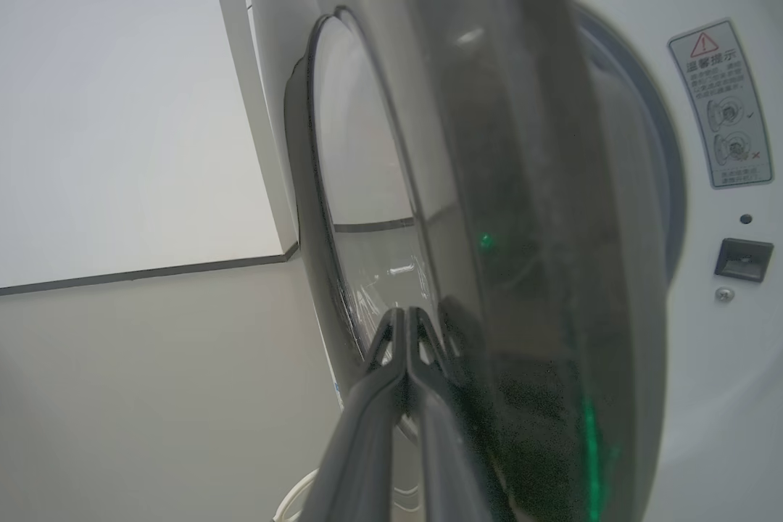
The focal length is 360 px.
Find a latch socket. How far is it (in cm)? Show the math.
Position in the image: (743, 259)
Edge pixels: (740, 279), (747, 240)
Size in the image = sqrt((747 - 740)^2 + (279 - 240)^2) = 40 px
Actual size ≈ 2.1 cm
Distance = focal length * actual size / size in the image = 360 * 2.1 / 40 = 18.9 cm
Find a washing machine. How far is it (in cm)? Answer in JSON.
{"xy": [764, 377], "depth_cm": 18.1}
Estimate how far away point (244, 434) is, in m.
0.71
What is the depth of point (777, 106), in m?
0.15
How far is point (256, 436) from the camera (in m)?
0.70
